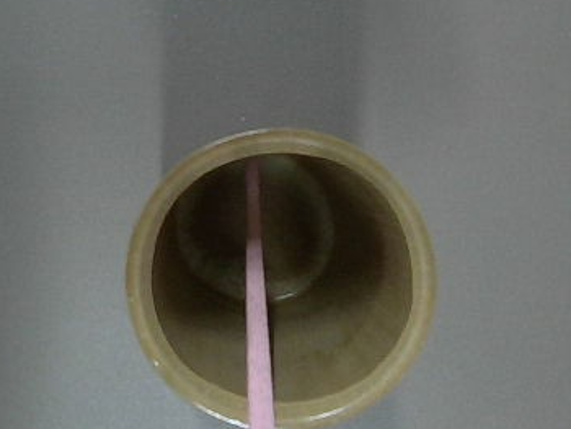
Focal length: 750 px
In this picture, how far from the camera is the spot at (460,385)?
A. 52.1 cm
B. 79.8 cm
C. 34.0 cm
C. 34.0 cm
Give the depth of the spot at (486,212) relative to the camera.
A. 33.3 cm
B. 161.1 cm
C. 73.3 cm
A. 33.3 cm
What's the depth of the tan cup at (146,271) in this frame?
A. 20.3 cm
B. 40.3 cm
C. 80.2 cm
A. 20.3 cm
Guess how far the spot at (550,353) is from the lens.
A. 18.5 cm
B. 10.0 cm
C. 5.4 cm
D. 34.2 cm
D. 34.2 cm
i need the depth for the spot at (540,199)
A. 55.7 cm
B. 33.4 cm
B. 33.4 cm
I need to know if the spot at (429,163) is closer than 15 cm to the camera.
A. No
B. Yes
A. No
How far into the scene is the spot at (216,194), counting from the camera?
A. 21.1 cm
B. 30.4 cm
B. 30.4 cm
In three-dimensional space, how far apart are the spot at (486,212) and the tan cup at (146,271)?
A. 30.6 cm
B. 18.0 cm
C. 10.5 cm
B. 18.0 cm
